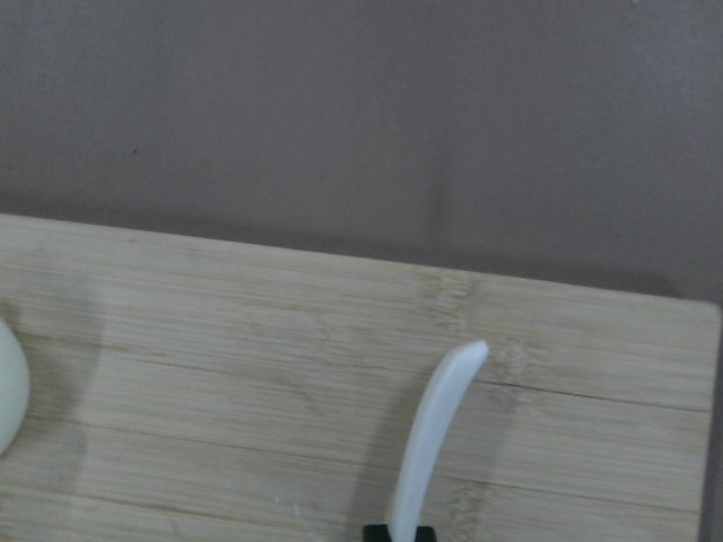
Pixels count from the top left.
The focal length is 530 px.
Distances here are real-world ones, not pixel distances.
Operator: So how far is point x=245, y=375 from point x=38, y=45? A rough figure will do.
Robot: Approx. 6 inches.
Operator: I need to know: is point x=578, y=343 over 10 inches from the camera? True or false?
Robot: False.
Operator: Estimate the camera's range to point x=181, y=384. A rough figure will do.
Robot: Approx. 7 inches.
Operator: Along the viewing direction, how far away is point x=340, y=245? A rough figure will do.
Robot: Approx. 7 inches.
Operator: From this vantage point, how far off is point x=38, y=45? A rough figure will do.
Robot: Approx. 8 inches.
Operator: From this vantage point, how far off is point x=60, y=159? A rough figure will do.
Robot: Approx. 7 inches.
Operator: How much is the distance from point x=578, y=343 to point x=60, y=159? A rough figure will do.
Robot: Approx. 7 inches.
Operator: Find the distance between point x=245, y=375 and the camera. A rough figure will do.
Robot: Approx. 7 inches.
